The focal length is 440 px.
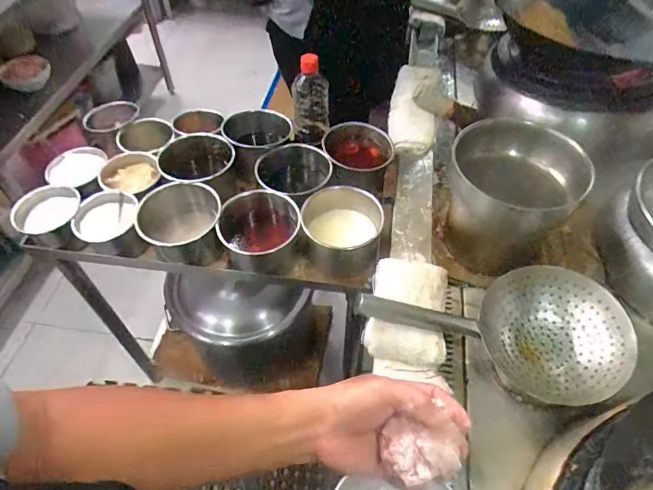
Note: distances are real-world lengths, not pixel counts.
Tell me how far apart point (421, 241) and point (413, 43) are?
1.961 ft

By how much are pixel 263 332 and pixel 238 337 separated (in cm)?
5.7

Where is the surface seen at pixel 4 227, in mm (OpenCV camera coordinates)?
(-928, -51, 1302)

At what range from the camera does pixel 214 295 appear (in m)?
1.061

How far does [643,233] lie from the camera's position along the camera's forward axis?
2.483ft

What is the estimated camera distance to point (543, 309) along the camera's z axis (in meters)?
0.738

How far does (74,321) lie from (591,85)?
161.2 cm

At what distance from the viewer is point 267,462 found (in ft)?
1.219

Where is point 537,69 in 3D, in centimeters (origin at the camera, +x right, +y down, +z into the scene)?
(51.2, -42.5, 105.7)

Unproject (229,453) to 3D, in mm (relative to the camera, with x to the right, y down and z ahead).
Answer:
(-80, 173, 369)

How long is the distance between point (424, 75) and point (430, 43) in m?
0.261

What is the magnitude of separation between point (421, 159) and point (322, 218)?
254 millimetres

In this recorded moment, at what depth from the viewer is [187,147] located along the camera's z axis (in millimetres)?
927

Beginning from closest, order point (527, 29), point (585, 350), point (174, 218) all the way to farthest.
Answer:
point (585, 350) < point (174, 218) < point (527, 29)

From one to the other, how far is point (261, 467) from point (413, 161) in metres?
0.720

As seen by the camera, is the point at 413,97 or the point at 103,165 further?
the point at 413,97

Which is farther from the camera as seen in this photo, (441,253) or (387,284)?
(441,253)

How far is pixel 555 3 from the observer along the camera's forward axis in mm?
1085

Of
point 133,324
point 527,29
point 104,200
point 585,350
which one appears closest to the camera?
point 585,350

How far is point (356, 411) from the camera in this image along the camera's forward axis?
367 mm

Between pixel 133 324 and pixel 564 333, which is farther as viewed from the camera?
pixel 133 324

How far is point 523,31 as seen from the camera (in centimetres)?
103.0

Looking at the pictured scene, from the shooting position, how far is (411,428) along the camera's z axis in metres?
0.374
